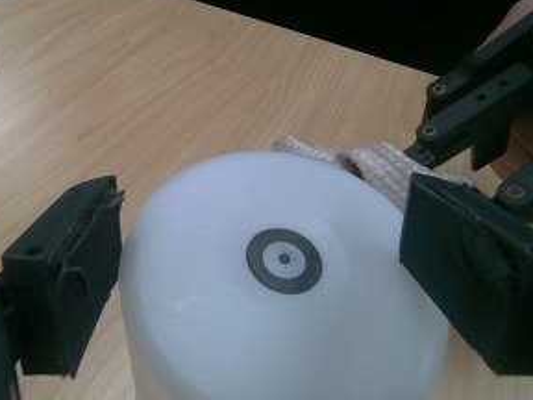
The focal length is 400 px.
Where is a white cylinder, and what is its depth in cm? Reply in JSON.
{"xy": [280, 312], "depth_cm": 8.0}
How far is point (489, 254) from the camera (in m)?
0.07
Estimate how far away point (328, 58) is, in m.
0.42
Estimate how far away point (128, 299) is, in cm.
8.6
